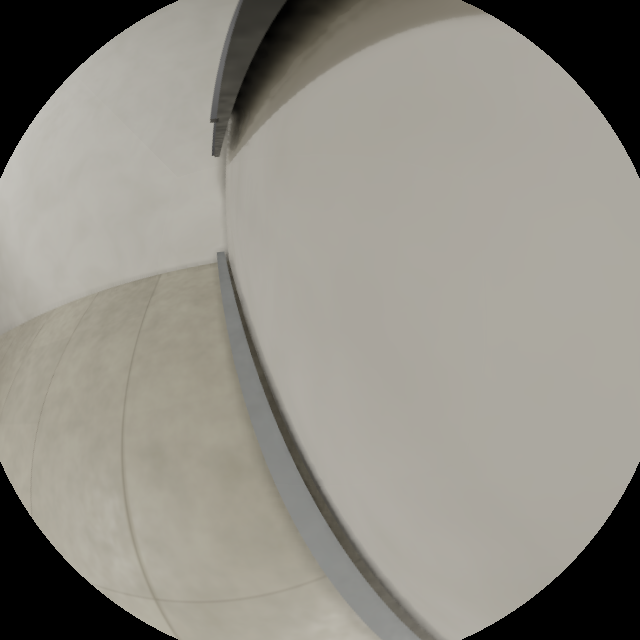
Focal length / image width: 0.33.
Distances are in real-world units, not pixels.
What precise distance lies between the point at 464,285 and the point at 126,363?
1.03 meters

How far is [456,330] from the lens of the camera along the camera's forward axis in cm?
7.3

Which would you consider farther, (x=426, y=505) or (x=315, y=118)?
(x=315, y=118)

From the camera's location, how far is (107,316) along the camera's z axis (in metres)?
0.79

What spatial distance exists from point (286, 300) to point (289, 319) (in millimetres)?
25

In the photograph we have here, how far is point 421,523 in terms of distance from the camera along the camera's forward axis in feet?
0.31

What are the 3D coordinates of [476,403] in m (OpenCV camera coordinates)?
(0.065, 0.035, 0.066)

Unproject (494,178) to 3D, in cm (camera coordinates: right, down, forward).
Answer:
(5.8, -4.7, 4.1)

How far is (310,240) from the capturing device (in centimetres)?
17.4

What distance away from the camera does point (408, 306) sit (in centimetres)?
9.5

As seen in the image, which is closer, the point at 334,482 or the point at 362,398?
the point at 362,398

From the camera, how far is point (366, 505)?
178 millimetres

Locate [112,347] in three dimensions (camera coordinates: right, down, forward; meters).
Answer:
(-0.972, 0.129, 0.639)

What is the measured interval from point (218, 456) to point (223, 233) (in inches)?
54.33

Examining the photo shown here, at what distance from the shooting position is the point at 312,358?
228 mm

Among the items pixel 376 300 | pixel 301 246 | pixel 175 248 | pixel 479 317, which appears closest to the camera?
pixel 479 317

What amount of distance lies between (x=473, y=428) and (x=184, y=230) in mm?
1619

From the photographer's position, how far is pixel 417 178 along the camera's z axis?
2.74 inches

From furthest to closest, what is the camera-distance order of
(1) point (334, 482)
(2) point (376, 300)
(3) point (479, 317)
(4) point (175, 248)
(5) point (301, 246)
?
(4) point (175, 248) > (1) point (334, 482) > (5) point (301, 246) > (2) point (376, 300) > (3) point (479, 317)

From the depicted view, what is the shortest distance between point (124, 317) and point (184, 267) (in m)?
0.62

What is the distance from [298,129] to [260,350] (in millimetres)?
590

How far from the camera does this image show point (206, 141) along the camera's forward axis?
0.86 metres

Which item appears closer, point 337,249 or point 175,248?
point 337,249
